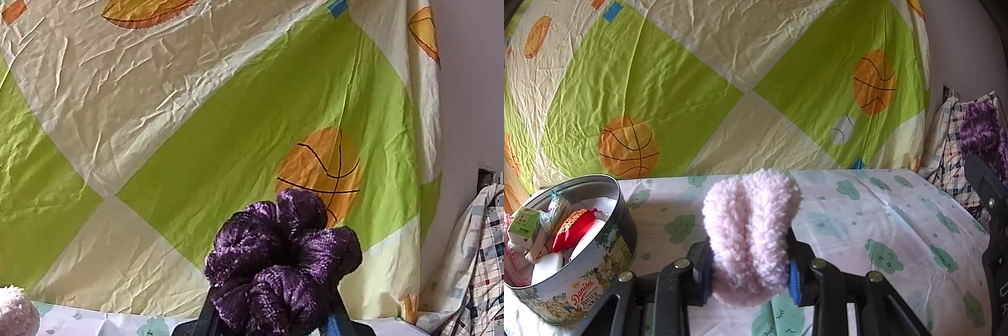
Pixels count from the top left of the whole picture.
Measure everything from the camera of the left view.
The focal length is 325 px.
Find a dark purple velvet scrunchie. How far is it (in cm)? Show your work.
Pixel: (280, 269)
Endpoints: (213, 296), (357, 236)
Apparent size = √((357 − 213)² + (296 − 236)²) = 156 px
Physical size ≈ 5.5 cm
Depth = focal length × physical size ÷ apparent size = 325 × 5.5 ÷ 156 = 11.5 cm
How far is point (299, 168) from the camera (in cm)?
46.4
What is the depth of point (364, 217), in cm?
49.9
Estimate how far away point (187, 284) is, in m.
0.45
